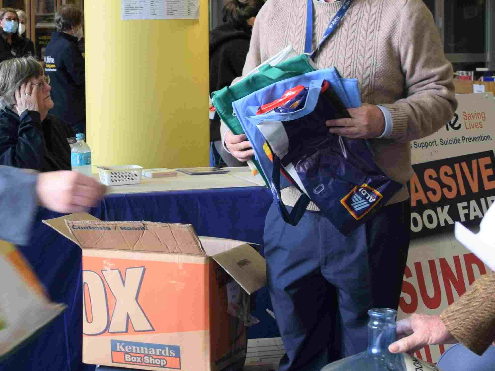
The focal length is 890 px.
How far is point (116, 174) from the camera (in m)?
3.424
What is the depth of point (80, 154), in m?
3.703
